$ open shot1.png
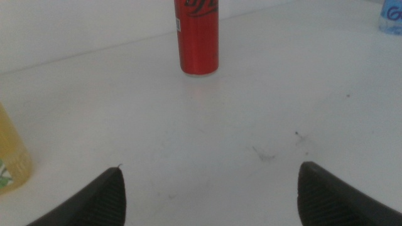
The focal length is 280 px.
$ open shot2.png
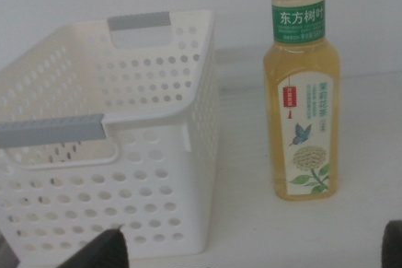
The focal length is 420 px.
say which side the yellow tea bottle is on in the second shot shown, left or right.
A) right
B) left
A)
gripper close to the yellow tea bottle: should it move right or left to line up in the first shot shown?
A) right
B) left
B)
